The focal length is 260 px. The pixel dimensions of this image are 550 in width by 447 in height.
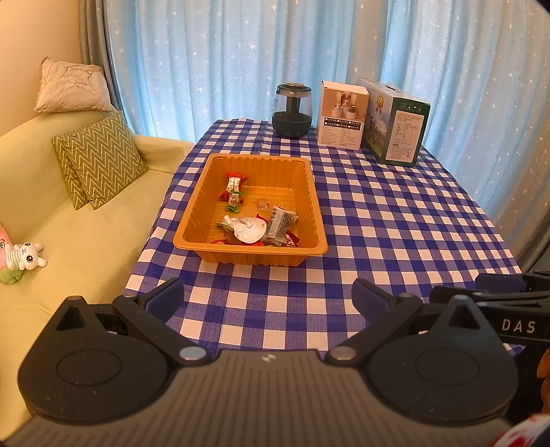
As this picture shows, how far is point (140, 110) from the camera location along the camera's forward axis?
4.072ft

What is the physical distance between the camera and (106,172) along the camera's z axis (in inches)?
40.12

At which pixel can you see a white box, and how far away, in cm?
(342,115), 68.3 cm

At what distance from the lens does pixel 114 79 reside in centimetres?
110.3

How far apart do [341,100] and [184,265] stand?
596mm

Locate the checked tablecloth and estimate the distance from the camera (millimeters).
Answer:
[395, 219], 498 millimeters

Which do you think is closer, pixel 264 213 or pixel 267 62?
pixel 264 213

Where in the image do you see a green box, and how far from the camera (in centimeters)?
(395,122), 59.6 centimeters

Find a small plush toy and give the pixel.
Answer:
(25, 256)

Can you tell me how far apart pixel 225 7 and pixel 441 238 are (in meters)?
1.113

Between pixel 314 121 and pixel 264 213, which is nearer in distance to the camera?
pixel 264 213

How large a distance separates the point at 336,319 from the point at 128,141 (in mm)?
1259

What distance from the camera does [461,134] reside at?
804 millimetres

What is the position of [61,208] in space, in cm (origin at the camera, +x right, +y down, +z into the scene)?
(-102.2, -4.1, 95.9)

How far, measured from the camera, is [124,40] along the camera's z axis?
0.953 metres

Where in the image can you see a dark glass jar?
(292, 109)

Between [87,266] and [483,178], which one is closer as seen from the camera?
[87,266]

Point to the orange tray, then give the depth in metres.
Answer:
[192, 219], 0.391 metres

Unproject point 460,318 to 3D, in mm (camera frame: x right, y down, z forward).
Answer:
(71, 37, 69)

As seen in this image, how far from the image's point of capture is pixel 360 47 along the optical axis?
703 mm

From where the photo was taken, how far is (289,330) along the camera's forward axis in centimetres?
31.6

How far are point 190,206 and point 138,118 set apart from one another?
120.8cm

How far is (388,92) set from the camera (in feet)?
1.951
